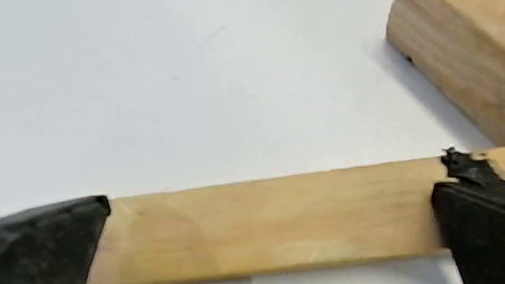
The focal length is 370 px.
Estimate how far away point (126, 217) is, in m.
0.115
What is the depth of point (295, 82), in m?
0.137
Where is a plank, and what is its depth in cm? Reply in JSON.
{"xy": [355, 216], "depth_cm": 10.4}
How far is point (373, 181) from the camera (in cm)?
10.7
